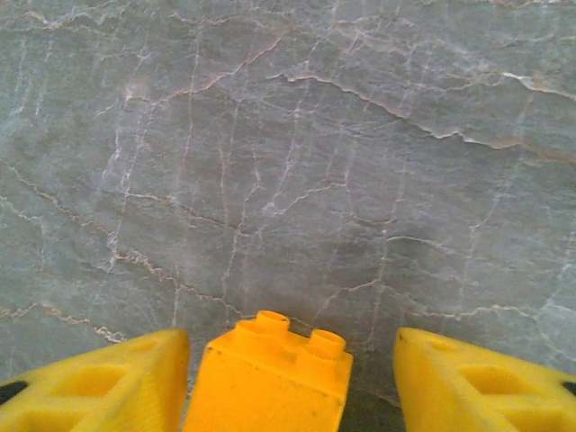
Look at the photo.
From where the picture was taken, the spot at pixel (364,243) is about 103 millimetres away.
From where the picture was taken, the spot at pixel (27,157) is about 135 millimetres away.
From where the picture was taken, the spot at pixel (269,274) is about 108 millimetres away.
From where the picture was taken, the spot at pixel (155,199) is about 120 millimetres away.
